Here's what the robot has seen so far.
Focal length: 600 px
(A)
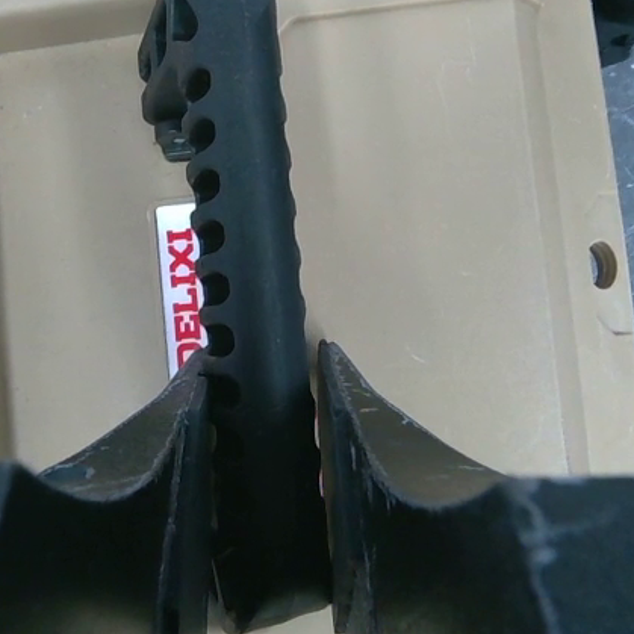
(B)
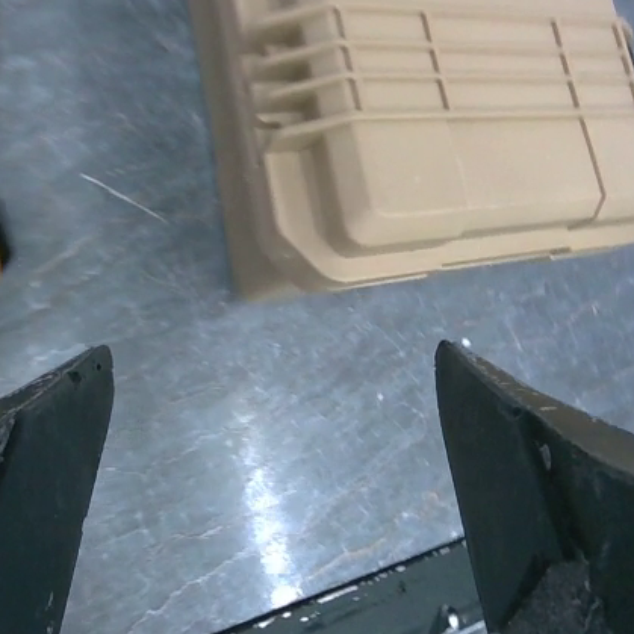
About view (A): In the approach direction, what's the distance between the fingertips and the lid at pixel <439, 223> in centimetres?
About 3.1 centimeters
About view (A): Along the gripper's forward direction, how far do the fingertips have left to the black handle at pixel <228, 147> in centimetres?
About 2.7 centimeters
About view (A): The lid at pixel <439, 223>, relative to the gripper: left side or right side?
Right
